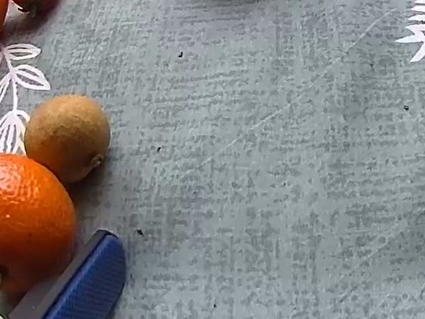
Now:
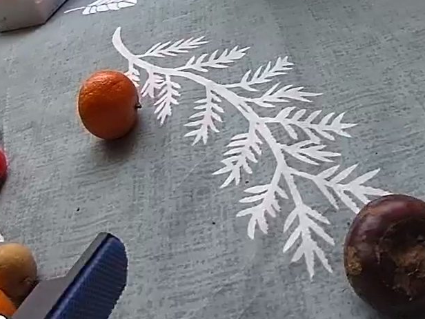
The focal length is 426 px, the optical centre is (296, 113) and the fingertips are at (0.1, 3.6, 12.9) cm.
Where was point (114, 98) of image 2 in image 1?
out of view
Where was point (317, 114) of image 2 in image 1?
out of view
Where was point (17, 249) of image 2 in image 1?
[85, 107]
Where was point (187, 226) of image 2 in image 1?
[368, 107]
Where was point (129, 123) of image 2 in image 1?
out of view
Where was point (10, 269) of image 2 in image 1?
[73, 139]
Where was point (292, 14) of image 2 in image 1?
out of view
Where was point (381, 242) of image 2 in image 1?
out of view
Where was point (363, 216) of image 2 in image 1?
out of view
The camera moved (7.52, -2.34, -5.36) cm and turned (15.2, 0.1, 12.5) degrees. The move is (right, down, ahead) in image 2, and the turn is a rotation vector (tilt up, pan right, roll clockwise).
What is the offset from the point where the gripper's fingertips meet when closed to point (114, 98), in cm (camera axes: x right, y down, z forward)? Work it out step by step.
Match in image 1: out of view, so can't triangulate
Estimated depth ≈ 22.4 cm
Right of the camera ≈ -10.2 cm
Down from the camera ≈ -0.9 cm
From the fingertips = (right, down, depth) - fingertips = (-10.2, -0.9, 22.4) - (0.1, 3.6, 12.9) = (-10.3, -4.5, 9.5) cm
Would closing now pinch that exact spot? no
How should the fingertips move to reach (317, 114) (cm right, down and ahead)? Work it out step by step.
Match in image 1: out of view, so can't triangulate
Estimated depth ≈ 22.5 cm
Right of the camera = (x - centre x) * depth / focal length = (317 - 296) * 22.5 / 426 = 1.1 cm
Down from the camera = (y - centre y) * depth / focal length = (114 - 113) * 22.5 / 426 = 0.1 cm
From the fingertips = (right, down, depth) - fingertips = (1.1, 0.1, 22.5) - (0.1, 3.6, 12.9) = (1.0, -3.5, 9.6) cm
Would closing now pinch that exact spot? no
